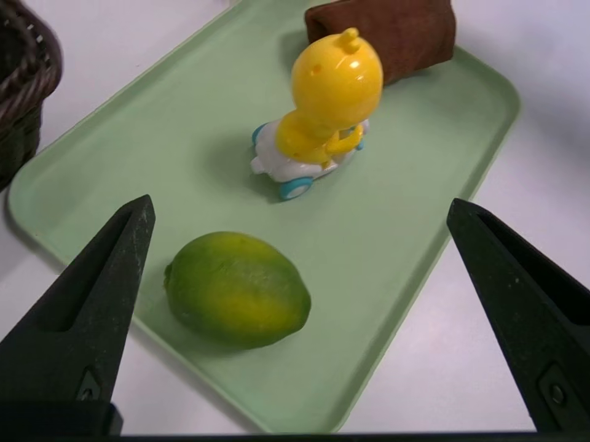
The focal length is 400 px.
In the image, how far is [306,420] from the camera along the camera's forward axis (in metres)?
0.24

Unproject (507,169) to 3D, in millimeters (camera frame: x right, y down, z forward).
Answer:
(189, -46, 364)

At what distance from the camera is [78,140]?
282mm

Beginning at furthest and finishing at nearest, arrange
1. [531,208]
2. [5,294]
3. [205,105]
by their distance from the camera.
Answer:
[531,208], [205,105], [5,294]

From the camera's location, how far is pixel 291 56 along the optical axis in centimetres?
35.9

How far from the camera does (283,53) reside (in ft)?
1.17

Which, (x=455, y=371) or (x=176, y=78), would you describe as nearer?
(x=455, y=371)

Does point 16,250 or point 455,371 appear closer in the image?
point 16,250

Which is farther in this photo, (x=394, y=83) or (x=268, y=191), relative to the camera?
(x=394, y=83)

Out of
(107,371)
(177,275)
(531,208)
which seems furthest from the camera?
(531,208)

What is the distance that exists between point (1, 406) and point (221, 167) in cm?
25.4

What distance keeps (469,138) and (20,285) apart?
0.37m

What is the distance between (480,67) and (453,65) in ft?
0.08

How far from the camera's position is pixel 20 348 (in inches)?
2.60

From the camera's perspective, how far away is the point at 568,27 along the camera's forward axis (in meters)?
0.47

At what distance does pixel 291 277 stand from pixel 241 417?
96 millimetres

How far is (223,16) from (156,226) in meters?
0.20

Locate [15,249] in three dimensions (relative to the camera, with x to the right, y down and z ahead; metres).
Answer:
(-0.183, 0.019, 0.247)

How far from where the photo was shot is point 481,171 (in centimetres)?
34.6

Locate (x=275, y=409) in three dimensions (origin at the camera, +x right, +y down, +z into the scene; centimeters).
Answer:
(-1.2, 11.7, 24.4)

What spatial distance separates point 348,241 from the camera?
0.30 m

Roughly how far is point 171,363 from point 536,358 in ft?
0.69

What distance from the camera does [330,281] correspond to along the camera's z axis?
0.28 metres
